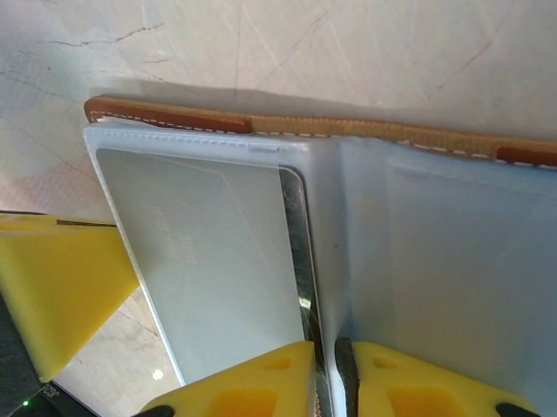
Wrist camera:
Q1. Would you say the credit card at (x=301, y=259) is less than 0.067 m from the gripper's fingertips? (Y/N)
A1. Y

